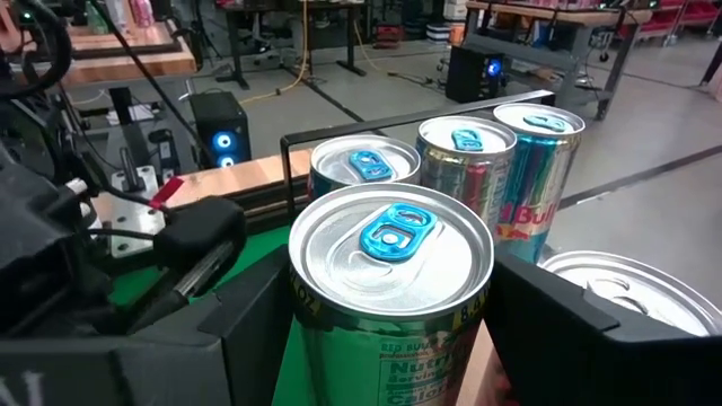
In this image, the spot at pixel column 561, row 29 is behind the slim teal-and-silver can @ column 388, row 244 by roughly 2633 mm.
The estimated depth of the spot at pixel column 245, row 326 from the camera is 66 mm.
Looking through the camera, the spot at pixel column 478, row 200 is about 188 mm away.
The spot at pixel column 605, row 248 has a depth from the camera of 1613 mm.
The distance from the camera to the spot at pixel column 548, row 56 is 2611 mm.
